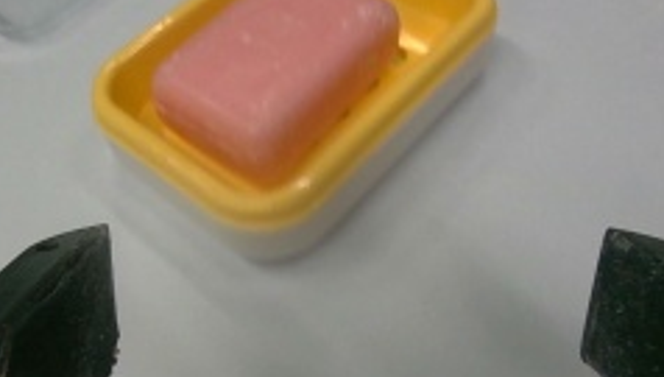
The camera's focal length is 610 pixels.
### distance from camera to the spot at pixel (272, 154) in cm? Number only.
18.3

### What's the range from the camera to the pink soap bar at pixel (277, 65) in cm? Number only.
19.3

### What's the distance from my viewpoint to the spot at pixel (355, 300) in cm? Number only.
19.2

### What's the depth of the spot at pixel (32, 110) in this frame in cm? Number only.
24.5

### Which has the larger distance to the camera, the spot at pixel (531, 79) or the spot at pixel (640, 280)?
spot at pixel (531, 79)

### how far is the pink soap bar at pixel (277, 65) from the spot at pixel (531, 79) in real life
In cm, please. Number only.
10.5

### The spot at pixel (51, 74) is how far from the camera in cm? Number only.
25.7

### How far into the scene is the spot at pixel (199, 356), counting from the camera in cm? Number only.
18.3

